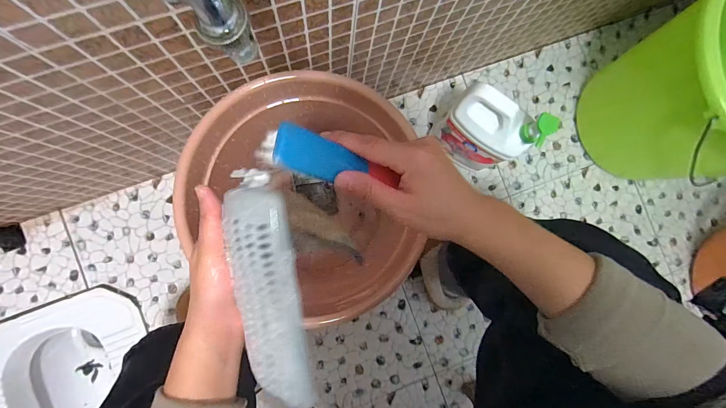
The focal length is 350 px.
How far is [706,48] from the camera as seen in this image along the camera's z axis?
0.494 m

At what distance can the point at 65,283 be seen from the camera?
2.325 ft

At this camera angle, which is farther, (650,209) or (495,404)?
(650,209)

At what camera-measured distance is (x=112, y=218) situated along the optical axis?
72.0cm

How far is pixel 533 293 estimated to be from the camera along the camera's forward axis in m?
0.276

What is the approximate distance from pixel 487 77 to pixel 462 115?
28.9cm

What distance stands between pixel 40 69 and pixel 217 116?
17.2cm

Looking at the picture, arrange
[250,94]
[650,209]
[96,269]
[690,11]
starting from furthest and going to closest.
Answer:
[650,209] > [96,269] > [690,11] > [250,94]

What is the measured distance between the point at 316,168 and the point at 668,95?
2.148ft

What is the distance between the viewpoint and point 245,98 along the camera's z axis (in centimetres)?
46.5

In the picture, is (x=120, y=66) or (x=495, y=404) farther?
(x=495, y=404)

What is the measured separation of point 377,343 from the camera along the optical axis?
2.461 feet

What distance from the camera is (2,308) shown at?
69.5 centimetres

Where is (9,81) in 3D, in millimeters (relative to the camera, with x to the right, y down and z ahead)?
(-329, -114, 322)

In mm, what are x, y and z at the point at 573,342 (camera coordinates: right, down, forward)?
(165, 109, 271)

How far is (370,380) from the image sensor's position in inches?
29.26

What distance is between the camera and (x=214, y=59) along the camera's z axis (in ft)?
1.341

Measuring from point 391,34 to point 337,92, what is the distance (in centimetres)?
11.9

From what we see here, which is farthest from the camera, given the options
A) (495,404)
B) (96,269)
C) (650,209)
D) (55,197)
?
(650,209)

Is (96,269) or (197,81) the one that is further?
(96,269)

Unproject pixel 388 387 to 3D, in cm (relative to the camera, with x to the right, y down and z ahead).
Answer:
(5.6, 39.6, 74.7)

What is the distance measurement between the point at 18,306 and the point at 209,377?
0.721 meters

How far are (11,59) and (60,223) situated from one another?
1.813 ft
